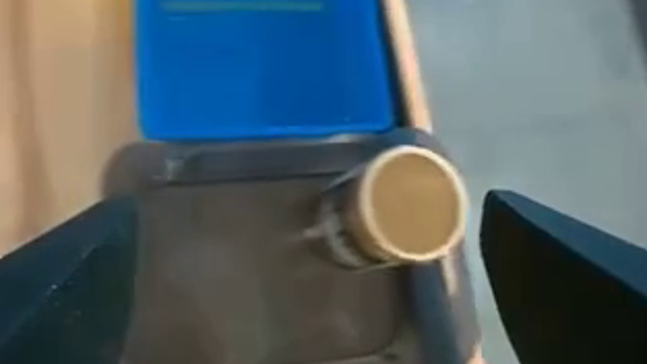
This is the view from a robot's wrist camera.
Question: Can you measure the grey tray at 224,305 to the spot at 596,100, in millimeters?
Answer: About 1371 mm.

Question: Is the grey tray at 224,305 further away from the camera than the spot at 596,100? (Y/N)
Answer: N.

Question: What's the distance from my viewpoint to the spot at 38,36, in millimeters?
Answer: About 420 mm.

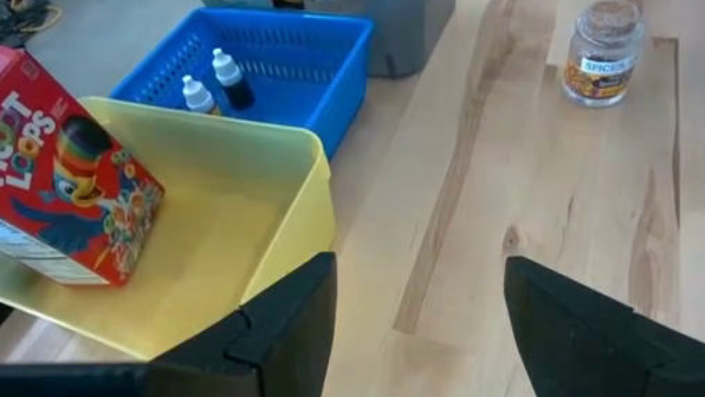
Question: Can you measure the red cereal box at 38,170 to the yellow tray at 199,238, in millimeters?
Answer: About 94 mm.

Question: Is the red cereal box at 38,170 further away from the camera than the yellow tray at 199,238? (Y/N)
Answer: N.

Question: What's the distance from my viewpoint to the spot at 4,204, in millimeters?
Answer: About 213 mm.

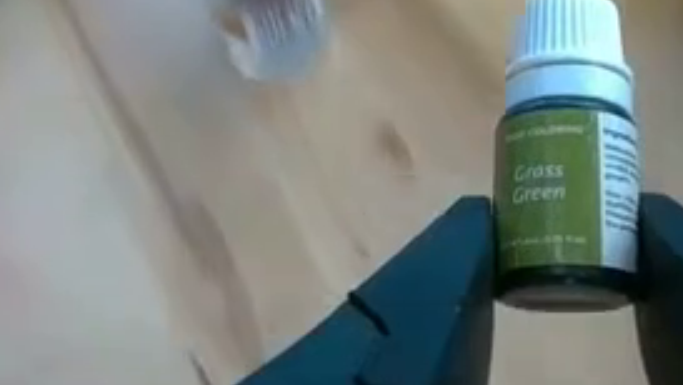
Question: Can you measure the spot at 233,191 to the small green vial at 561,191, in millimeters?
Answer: About 194 mm.

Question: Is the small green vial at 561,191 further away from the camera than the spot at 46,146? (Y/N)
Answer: N.

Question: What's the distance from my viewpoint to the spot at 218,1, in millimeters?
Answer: About 280 mm.

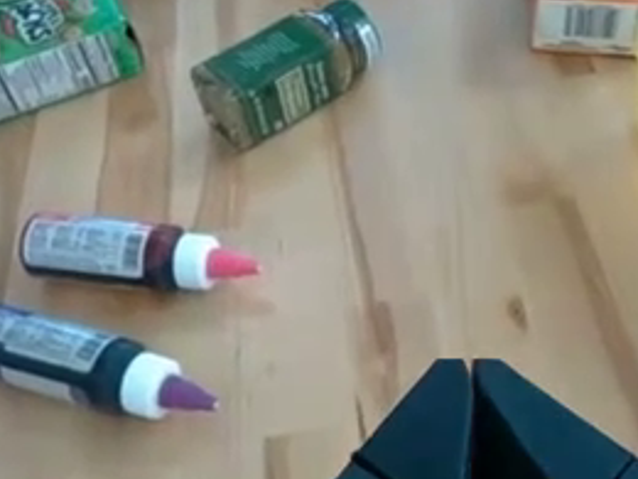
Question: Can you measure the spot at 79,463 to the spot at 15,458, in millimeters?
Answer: About 30 mm.

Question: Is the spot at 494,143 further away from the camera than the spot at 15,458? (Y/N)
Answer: Y.

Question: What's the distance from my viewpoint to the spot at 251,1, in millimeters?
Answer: About 581 mm.

